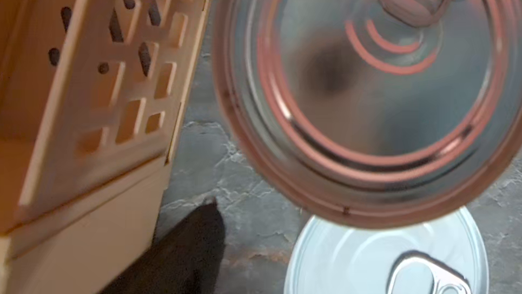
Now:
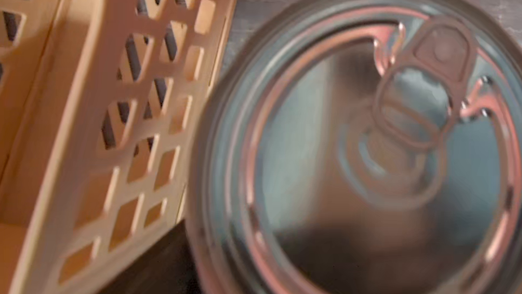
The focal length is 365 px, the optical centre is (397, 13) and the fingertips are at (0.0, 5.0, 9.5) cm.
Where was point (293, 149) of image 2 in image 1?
[307, 19]
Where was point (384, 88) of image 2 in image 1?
out of view
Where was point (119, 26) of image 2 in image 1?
out of view
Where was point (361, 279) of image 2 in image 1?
[365, 131]
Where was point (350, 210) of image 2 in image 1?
[356, 75]
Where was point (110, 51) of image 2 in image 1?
out of view
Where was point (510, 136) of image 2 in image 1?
[499, 12]
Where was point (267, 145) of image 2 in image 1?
[283, 14]
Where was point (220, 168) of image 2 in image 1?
[242, 33]
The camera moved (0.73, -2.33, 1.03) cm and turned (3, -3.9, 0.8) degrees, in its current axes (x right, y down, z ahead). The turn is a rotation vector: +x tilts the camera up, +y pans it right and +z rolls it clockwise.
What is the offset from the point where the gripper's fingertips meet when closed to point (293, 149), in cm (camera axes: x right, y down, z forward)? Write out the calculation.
Match in image 1: (307, 19)
Lens distortion: small
Without the rotation = (307, 19) rotated by (-3, 3.9, -0.8) degrees = (333, 39)
Shift in y = 39 - 149 = -110 px
Pixels from centre = 39 - 13 = 26 px
Depth = (focal length · move down - pixels from centre · move ahead) / shift = (365 · (-2.33) - 26 · 1.03) / (-110) = (-850.45 - 26.78) / (-110) = -877.23 / (-110) = 8.0 cm
Right of the camera ≈ -2.3 cm
Down from the camera ≈ 2.8 cm
Offset = (right, down, depth) - fingertips = (-2.3, 2.8, 8.0) - (0.0, 5.0, 9.5) = (-2.3, -2.2, -1.5) cm
Between the fingers? no
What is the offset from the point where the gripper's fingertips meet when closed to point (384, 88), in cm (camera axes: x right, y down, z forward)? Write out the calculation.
Match in image 1: out of view, so can't triangulate
Estimated depth ≈ 9.0 cm
Right of the camera = (x - centre x) · depth / focal length = (384 - 397) · 9.0 / 365 = -0.3 cm
Down from the camera = (y - centre y) · depth / focal length = (88 - 13) · 9.0 / 365 = 1.8 cm
Offset = (right, down, depth) - fingertips = (-0.3, 1.8, 9.0) - (0.0, 5.0, 9.5) = (-0.3, -3.2, -0.5) cm
Between the fingers? no
